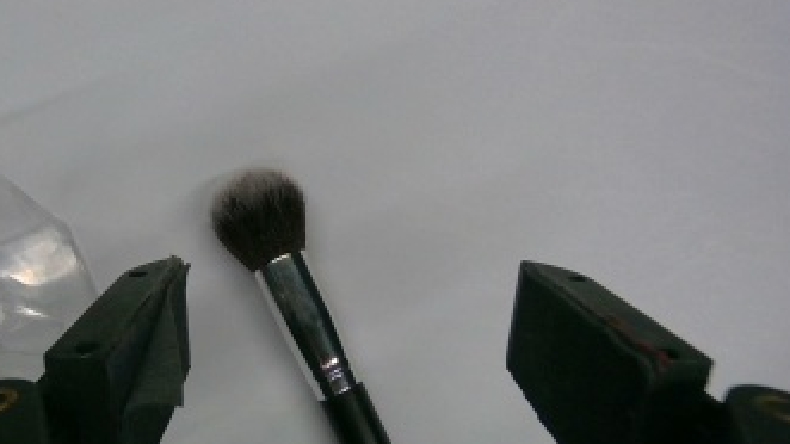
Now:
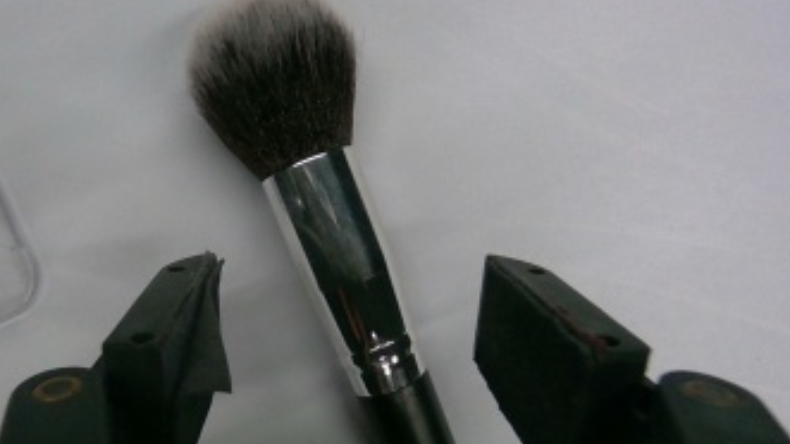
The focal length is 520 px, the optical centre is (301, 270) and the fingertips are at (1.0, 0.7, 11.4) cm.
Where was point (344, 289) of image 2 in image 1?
[306, 331]
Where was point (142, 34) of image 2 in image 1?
[181, 194]
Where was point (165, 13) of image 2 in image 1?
[194, 181]
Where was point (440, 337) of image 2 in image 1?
[373, 364]
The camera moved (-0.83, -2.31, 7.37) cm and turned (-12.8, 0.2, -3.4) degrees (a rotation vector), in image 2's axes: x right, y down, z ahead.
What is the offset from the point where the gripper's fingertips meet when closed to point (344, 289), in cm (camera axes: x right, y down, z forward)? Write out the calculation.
Match in image 1: (306, 331)
Lens distortion: small
Corrected for the turn = (306, 331) rotated by (12.8, -0.2, 3.4) degrees = (304, 215)
Shift in y = 215 − 289 = -74 px
Pixels from centre = 215 − 270 = -55 px
Depth = (focal length × move down − pixels from centre × move ahead) / shift = (520 × (-2.31) − (-55) × 7.37) / (-74) = (-1201.2 − (-405.35)) / (-74) = -795.85 / (-74) = 10.8 cm
Right of the camera = (x − centre x) × depth / focal length = (344 − 301) × 10.8 / 520 = 0.9 cm
Down from the camera = (y − centre y) × depth / focal length = (289 − 270) × 10.8 / 520 = 0.4 cm
From the fingertips = (right, down, depth) − fingertips = (0.9, 0.4, 10.8) − (1.0, 0.7, 11.4) = (-0.1, -0.3, -0.6) cm
Between the fingers? yes
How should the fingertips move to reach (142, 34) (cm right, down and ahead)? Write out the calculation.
Match in image 1: (181, 194)
Lens distortion: small
Corrected for the turn = (181, 194) rotated by (12.8, -0.2, 3.4) degrees = (180, 61)
Shift in x = 180 − 142 = 38 px
Pixels from centre = 180 − 301 = -121 px
Depth = (focal length × move right − pixels from centre × move ahead) / shift = (520 × (-0.83) − (-121) × 7.37) / 38 = (-431.6 − (-891.77)) / 38 = 460.17 / 38 = 12.1 cm
Right of the camera = (x − centre x) × depth / focal length = (142 − 301) × 12.1 / 520 = -3.7 cm
Down from the camera = (y − centre y) × depth / focal length = (34 − 270) × 12.1 / 520 = -5.5 cm
From the fingertips = (right, down, depth) − fingertips = (-3.7, -5.5, 12.1) − (1.0, 0.7, 11.4) = (-4.7, -6.2, 0.7) cm
Between the fingers? no
